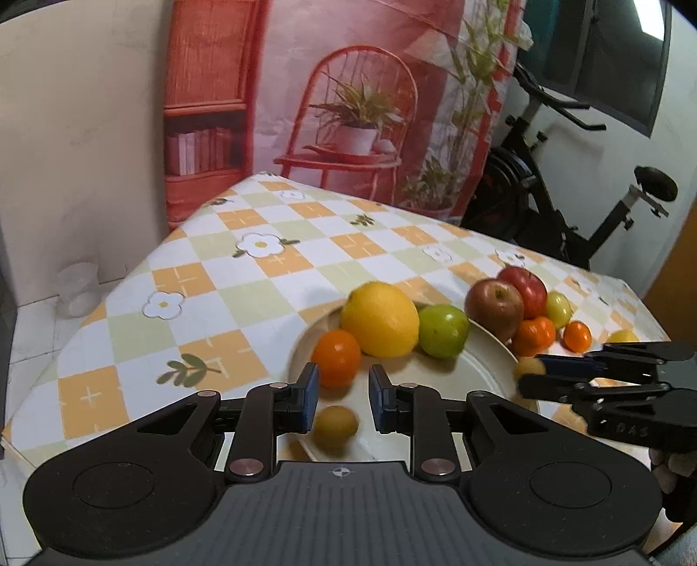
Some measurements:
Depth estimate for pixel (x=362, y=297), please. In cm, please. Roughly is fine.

Around 25 centimetres.

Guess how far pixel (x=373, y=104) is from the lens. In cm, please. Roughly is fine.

It's about 87 centimetres away.

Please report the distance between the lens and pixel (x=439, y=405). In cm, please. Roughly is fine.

I'd say 10 centimetres.

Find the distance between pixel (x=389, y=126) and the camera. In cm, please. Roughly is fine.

Approximately 95 centimetres.

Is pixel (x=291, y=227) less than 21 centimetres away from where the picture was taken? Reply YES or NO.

NO

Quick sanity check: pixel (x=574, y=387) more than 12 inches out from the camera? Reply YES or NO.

NO

